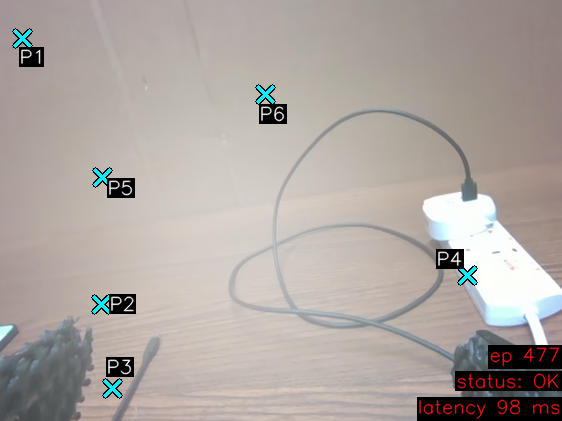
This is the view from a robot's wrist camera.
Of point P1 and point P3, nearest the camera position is point P3.
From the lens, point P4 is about 34.9 centimeters away.
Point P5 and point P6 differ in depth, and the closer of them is point P6.
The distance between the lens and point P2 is 47.4 centimeters.
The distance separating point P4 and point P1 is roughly 70.9 centimeters.
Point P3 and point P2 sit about 15.3 centimeters from each other.
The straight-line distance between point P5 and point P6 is 33.0 centimeters.
